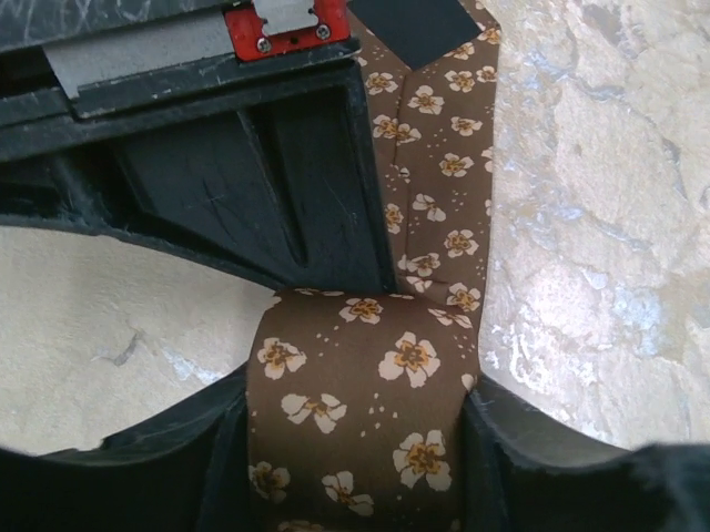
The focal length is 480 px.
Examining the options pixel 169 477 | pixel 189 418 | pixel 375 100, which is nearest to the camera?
pixel 169 477

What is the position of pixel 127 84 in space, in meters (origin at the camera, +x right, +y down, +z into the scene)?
(-0.038, -0.030, 0.082)

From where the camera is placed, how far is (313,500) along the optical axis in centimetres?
10.0

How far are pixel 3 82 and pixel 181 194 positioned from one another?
3.6 centimetres

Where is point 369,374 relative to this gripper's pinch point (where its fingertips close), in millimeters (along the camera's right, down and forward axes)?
(0, -2, -46)

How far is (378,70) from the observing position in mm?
182

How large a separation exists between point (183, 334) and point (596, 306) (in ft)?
0.451

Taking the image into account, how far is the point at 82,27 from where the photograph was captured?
2.93 inches

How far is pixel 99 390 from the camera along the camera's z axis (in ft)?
0.507

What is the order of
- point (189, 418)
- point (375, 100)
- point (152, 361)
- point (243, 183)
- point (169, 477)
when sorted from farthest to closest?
point (375, 100)
point (152, 361)
point (243, 183)
point (189, 418)
point (169, 477)

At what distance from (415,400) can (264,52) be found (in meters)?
0.072

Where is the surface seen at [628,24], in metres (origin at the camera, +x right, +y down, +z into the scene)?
(0.115, -0.102, 0.192)

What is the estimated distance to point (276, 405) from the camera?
0.330 ft

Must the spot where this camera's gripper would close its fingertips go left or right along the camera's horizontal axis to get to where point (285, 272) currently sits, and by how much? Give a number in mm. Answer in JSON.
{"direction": "left", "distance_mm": 21}

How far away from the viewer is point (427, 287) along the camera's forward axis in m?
0.156

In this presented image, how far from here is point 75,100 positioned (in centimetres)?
8.3

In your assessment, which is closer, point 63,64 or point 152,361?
point 63,64

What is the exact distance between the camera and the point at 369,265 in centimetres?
12.4

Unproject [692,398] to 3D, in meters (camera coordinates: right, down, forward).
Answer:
(0.109, 0.043, 0.146)

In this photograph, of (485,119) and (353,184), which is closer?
(353,184)

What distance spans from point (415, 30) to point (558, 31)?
6.1 centimetres

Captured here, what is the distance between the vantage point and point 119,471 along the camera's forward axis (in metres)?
0.051

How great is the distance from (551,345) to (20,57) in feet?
0.497

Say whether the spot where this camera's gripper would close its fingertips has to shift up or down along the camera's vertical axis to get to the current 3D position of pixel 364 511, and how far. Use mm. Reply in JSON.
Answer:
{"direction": "down", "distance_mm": 26}

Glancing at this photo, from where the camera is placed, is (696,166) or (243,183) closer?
(243,183)

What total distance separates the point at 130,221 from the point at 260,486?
0.208 ft

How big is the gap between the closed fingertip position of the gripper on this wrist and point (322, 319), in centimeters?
4.0
